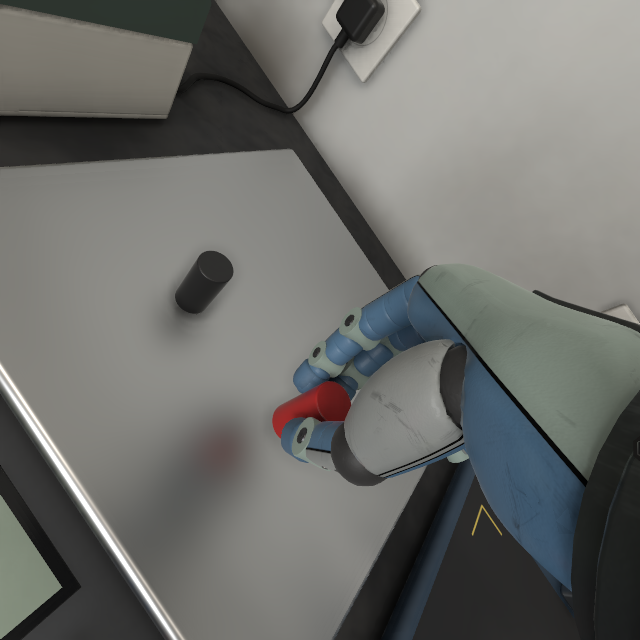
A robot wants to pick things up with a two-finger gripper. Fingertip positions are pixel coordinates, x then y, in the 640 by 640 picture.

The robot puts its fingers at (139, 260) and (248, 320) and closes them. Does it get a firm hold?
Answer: Yes

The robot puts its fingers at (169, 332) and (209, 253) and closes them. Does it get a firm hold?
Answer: Yes

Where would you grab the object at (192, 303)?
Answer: [[163, 270], [228, 314]]

